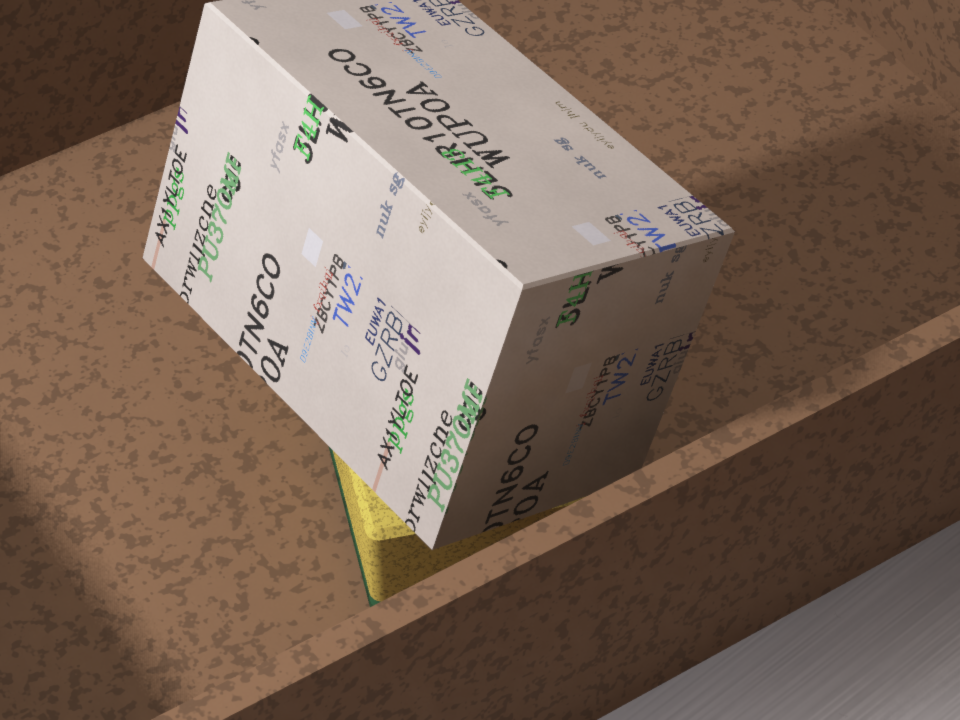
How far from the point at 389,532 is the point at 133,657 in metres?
0.073

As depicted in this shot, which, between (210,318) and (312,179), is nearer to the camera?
(312,179)

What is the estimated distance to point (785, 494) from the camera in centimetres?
63.8

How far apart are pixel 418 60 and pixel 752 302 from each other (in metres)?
0.150

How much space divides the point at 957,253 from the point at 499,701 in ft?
0.710

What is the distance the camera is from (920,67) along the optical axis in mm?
808

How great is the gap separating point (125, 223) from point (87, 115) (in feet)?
0.130

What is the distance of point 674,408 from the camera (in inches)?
28.37

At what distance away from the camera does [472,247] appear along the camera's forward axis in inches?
23.01

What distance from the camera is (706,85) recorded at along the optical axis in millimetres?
809

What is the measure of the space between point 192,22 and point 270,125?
17.2 centimetres

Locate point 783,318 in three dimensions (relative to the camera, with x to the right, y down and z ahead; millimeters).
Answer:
(83, -11, 743)

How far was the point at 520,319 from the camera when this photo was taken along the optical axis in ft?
1.911

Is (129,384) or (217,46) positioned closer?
(217,46)

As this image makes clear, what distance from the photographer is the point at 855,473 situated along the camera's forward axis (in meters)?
0.651

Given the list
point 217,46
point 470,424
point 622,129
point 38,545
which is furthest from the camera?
point 622,129

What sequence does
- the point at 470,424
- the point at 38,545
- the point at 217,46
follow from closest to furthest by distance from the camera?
the point at 470,424 → the point at 217,46 → the point at 38,545

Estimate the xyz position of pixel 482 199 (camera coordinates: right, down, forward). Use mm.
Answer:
(1, -36, 599)

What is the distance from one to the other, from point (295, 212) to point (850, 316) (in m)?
0.186

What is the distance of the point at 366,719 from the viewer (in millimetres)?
597

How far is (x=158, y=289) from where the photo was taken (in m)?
0.753

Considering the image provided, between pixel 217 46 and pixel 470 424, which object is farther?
pixel 217 46

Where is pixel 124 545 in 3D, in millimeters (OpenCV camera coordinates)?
(-91, 47, 691)
